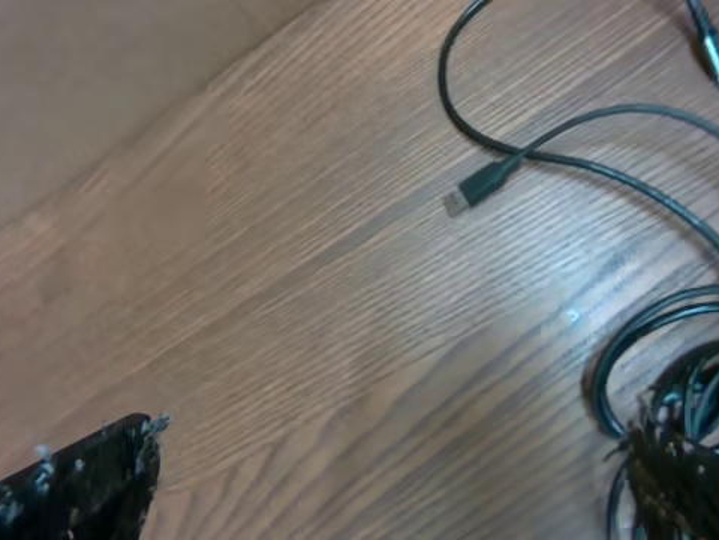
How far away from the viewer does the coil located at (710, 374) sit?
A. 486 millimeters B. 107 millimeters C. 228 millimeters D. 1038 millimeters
C
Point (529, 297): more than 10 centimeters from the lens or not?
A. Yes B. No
A
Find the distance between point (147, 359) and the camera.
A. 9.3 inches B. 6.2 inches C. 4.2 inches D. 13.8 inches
D
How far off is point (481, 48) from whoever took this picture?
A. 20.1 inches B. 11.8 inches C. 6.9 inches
B
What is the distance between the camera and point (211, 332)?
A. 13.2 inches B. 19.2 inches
A
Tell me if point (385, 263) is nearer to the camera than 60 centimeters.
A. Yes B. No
A
